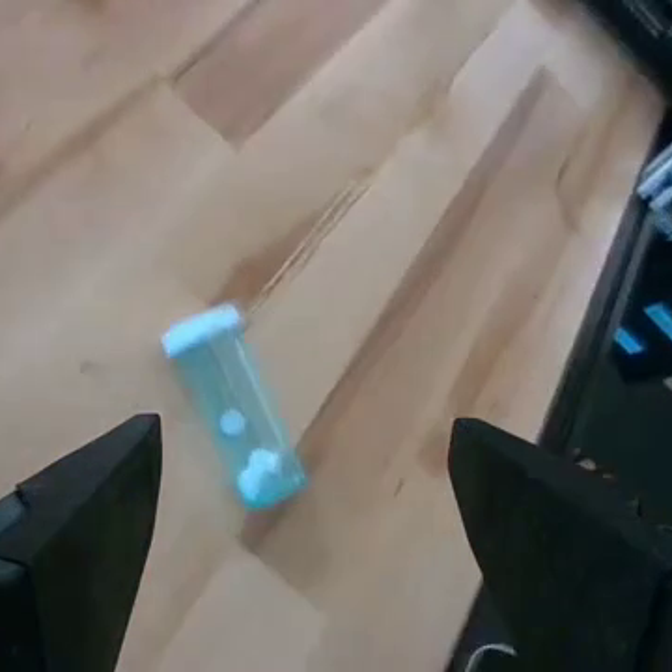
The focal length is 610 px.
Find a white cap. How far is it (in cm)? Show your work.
Location: (198, 327)
Opposite edges: (164, 344), (237, 312)
Size in pixels = sqrt((237 - 164)**2 + (344 - 312)**2) = 80 px
Physical size ~ 2.7 cm
Distance = focal length * physical size / size in pixels = 610 * 2.7 / 80 = 20.6 cm
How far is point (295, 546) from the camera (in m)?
0.206
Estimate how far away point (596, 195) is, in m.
0.345
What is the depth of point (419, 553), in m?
0.225
